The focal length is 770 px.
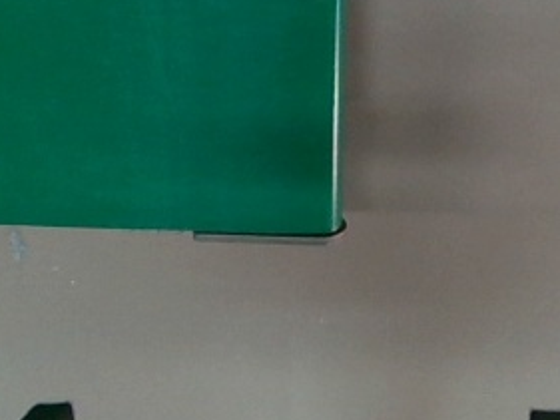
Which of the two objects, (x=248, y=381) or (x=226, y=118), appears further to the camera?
(x=248, y=381)

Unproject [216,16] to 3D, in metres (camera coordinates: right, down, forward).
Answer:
(-0.030, -0.092, 0.365)

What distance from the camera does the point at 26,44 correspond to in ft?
1.251

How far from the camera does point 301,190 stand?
0.408m

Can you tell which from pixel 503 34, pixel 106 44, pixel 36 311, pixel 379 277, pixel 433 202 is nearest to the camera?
pixel 106 44

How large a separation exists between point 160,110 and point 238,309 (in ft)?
0.618

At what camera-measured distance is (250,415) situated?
583 mm

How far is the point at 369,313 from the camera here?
0.527m

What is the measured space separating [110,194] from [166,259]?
0.369 feet

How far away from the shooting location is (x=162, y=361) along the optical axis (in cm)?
56.6

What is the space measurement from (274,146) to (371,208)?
11.2cm

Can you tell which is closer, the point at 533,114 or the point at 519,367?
the point at 533,114

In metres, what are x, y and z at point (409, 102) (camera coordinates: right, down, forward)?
(0.077, -0.064, 0.449)

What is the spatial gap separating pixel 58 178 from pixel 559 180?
0.291 metres

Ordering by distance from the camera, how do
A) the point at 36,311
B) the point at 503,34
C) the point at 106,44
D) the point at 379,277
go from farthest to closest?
the point at 36,311, the point at 379,277, the point at 503,34, the point at 106,44

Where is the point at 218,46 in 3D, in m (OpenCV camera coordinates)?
(-0.029, -0.079, 0.373)

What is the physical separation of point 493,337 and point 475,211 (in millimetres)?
101

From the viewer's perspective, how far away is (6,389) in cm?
59.2

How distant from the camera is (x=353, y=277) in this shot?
0.514m

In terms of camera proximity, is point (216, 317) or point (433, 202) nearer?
point (433, 202)

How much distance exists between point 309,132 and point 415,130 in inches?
3.67

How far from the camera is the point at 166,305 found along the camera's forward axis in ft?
1.774

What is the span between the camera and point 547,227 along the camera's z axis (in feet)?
1.577
